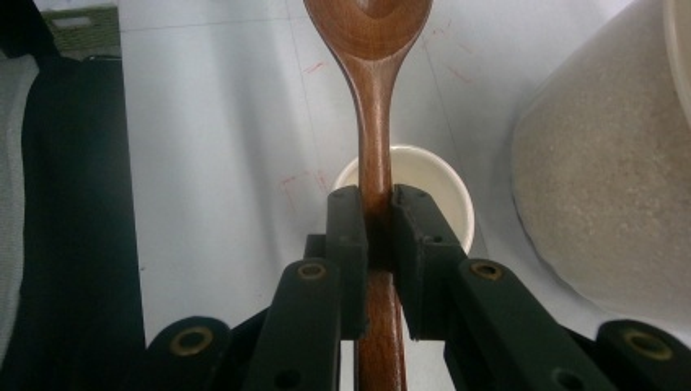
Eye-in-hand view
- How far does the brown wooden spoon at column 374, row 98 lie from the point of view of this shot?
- 9.7 cm
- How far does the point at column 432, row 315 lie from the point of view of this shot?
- 7.3 cm
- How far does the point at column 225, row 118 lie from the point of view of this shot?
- 21.8 cm
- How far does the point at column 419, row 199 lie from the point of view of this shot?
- 9.0 cm
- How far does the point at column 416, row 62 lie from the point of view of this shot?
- 24.9 cm
